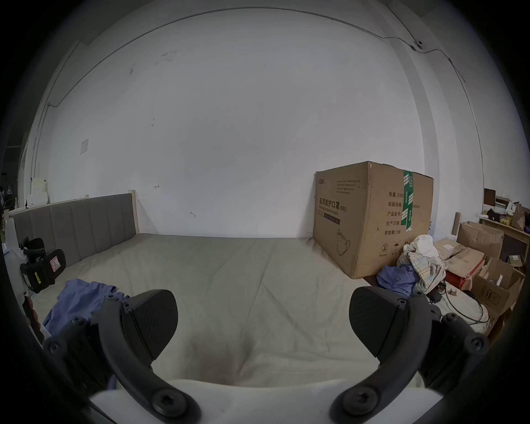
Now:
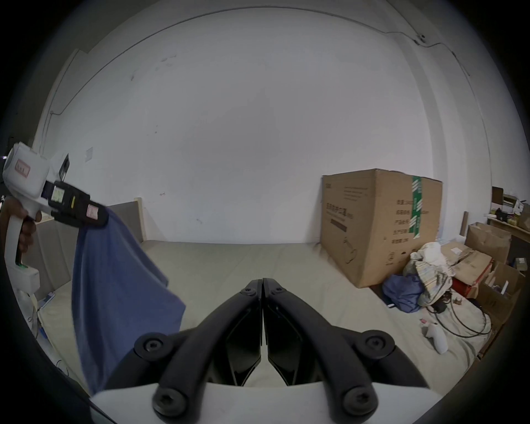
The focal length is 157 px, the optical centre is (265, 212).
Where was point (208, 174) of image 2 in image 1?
[203, 168]
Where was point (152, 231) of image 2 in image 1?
[145, 224]
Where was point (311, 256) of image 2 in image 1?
[305, 249]
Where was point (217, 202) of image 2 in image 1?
[211, 196]
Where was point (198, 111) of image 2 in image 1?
[196, 106]
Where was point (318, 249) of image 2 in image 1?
[311, 243]
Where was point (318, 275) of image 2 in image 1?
[312, 267]
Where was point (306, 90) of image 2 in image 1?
[302, 90]
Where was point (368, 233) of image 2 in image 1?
[362, 223]
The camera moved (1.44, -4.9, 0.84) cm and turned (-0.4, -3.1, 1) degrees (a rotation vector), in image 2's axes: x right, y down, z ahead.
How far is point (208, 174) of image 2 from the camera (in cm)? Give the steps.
Match in image 1: (203, 168)
Lens distortion: small
Without the rotation = (203, 168) rotated by (0.4, 3.1, -1) degrees = (212, 169)
Shift in y = 169 - 174 = -5 px, too small to triangulate
Estimated depth ≈ 108.5 cm
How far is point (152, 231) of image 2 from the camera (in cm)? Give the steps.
Match in image 1: (145, 224)
Lens distortion: too large to triangulate
Estimated depth ≈ 116.3 cm
